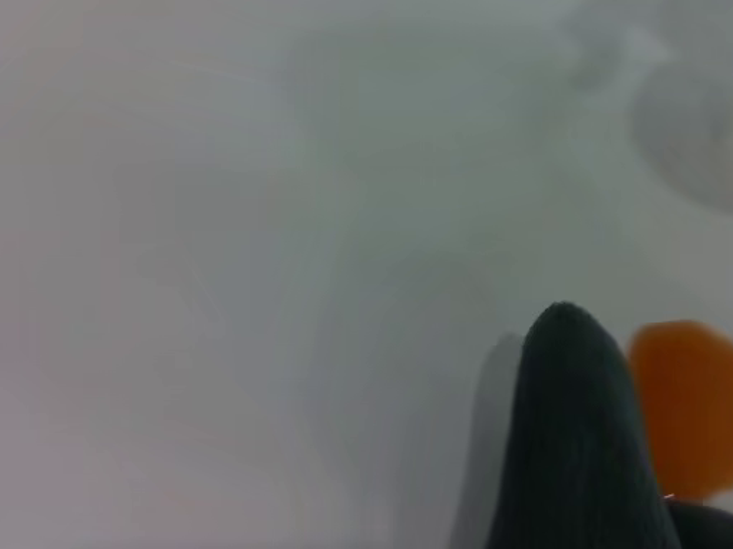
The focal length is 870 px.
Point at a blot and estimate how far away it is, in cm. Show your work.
Location: (706, 406)
Edge pixels: (690, 322), (728, 489)
Size in the image = √((728 - 690)² + (489 - 322)²) = 171 px
Actual size ≈ 4.9 cm
Distance from the camera = focal length × actual size / size in the image = 870 × 4.9 / 171 = 24.9 cm
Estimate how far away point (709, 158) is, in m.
0.300
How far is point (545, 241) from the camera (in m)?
0.277
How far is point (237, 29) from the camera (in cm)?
31.1
